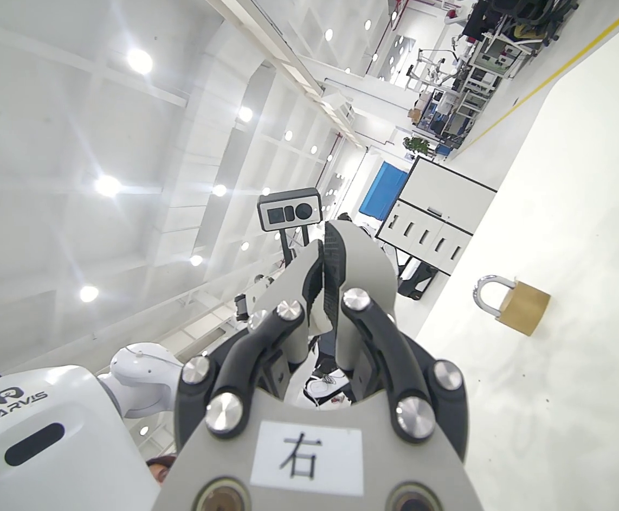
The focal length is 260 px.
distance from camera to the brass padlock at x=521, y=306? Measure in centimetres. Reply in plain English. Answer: Relative to the camera, the brass padlock at x=521, y=306 sits at a depth of 25.9 centimeters.
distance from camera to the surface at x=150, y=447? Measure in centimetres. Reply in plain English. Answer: Relative to the camera, the surface at x=150, y=447 sits at a depth of 507.5 centimeters.
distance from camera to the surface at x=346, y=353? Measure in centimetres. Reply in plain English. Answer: Relative to the camera, the surface at x=346, y=353 sits at a depth of 11.0 centimeters.
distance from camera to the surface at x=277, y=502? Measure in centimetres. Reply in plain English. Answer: Relative to the camera, the surface at x=277, y=502 sits at a depth of 5.8 centimeters.
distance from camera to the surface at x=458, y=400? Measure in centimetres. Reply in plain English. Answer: Relative to the camera, the surface at x=458, y=400 sits at a depth of 7.9 centimeters.
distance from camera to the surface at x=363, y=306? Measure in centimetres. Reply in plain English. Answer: Relative to the camera, the surface at x=363, y=306 sits at a depth of 9.9 centimeters.
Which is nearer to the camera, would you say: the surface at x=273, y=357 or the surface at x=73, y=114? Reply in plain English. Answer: The nearer to the camera, of the surface at x=273, y=357 and the surface at x=73, y=114, is the surface at x=273, y=357.
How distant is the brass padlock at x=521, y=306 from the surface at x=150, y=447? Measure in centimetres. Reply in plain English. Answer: The Euclidean distance from the surface at x=150, y=447 to the brass padlock at x=521, y=306 measures 696.3 centimeters.
